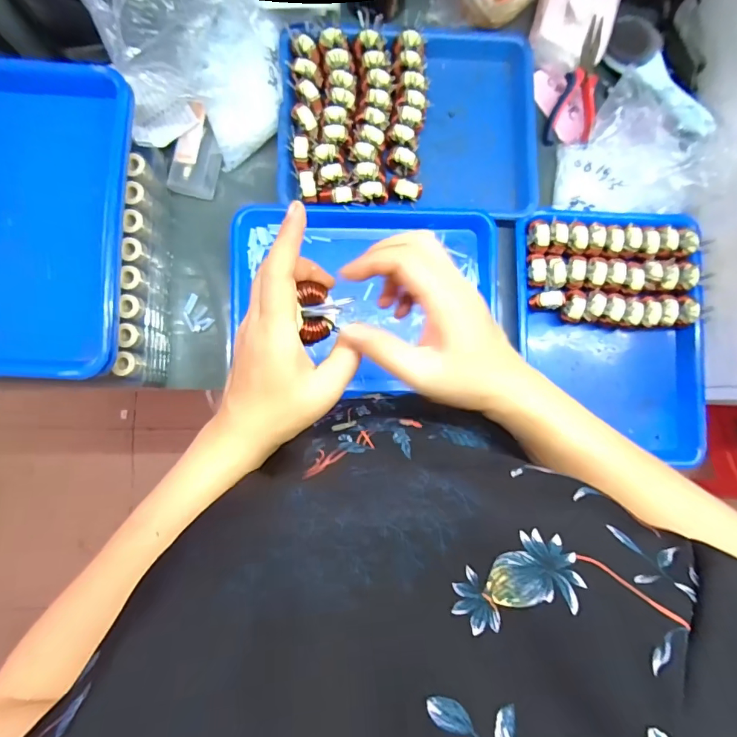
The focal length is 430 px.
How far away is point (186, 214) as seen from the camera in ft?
1.790

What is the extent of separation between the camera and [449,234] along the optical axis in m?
0.566

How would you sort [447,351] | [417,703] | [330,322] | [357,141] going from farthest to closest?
[357,141], [330,322], [447,351], [417,703]

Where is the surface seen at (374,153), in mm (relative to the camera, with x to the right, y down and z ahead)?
(8, -266, 534)

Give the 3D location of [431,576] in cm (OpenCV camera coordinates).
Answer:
(2.6, 8.4, 17.5)

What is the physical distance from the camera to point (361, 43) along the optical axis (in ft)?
1.773

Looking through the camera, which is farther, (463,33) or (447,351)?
(463,33)

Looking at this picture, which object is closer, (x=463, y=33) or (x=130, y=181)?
(x=130, y=181)

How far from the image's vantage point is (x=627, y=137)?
52.5 cm

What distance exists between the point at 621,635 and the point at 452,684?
2.42 inches

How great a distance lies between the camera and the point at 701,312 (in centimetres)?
56.2

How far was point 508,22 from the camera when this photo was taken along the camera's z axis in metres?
0.572

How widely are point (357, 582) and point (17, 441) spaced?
141.8 centimetres

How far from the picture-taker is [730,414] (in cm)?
104.3

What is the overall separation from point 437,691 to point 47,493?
1.489m

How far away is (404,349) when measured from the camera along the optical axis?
0.272 metres

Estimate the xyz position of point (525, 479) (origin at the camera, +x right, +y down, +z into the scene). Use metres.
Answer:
(0.081, 0.057, 0.222)

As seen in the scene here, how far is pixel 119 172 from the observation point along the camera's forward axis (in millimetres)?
453

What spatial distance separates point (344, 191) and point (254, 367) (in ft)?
1.105

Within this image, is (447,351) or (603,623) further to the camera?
(447,351)

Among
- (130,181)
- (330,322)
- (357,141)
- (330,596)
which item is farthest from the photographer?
(357,141)

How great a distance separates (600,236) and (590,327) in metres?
0.118

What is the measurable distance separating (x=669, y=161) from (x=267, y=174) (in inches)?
18.85
